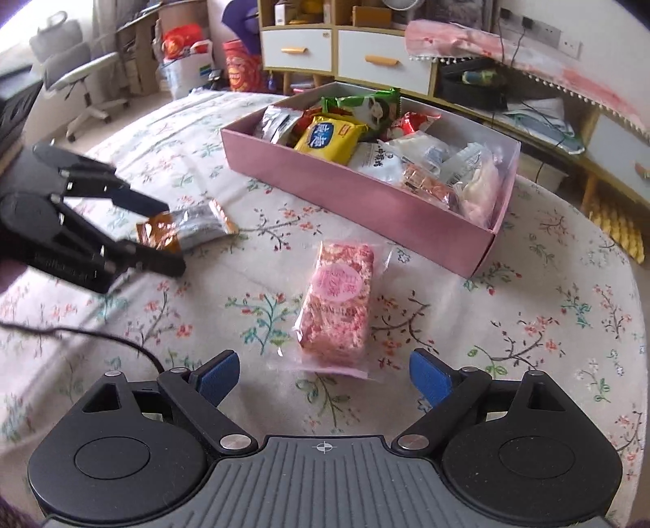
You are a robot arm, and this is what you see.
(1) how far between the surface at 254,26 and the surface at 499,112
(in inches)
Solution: 43.2in
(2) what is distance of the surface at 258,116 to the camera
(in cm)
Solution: 27.5cm
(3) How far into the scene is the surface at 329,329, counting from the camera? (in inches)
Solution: 5.8in
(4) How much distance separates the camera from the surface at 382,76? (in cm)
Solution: 87.4cm
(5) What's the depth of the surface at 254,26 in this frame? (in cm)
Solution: 98.4cm
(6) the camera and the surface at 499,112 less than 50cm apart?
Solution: nope
